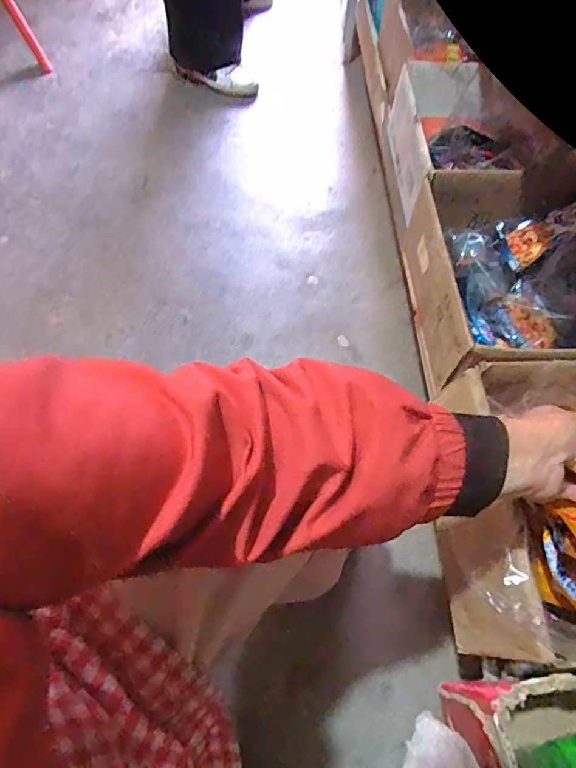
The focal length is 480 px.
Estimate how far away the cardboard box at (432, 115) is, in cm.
74.6
